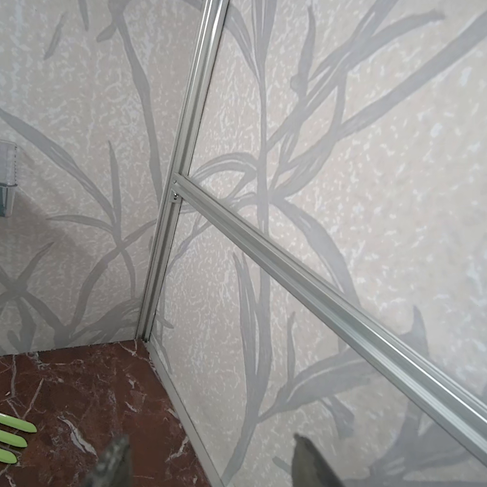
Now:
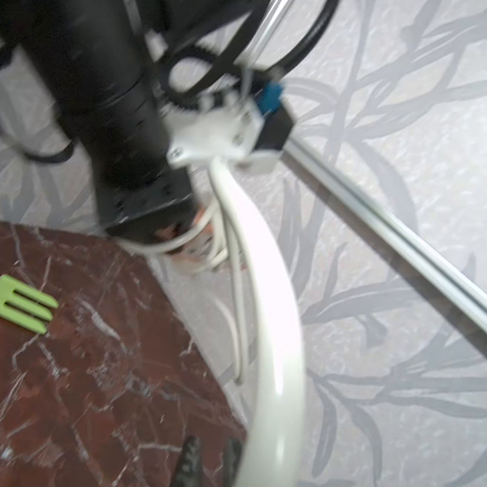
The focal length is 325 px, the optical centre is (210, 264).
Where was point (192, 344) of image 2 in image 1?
[186, 443]
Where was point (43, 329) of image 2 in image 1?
[14, 459]
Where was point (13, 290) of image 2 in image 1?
out of view
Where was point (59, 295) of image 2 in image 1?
[40, 418]
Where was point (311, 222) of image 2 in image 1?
[261, 294]
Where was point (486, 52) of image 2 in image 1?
[367, 73]
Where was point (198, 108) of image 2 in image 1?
moved
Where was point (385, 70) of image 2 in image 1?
[286, 124]
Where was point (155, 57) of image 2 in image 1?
moved
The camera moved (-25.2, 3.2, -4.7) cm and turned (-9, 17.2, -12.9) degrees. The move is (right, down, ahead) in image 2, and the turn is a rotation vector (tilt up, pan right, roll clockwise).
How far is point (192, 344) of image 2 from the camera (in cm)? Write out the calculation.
In image 1: (186, 443)
Lens distortion: small, but non-square pixels can throw off triangulation
Depth: about 64.7 cm
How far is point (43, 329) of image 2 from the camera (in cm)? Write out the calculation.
In image 1: (14, 459)
Lens distortion: small, but non-square pixels can throw off triangulation
Depth: about 45.8 cm
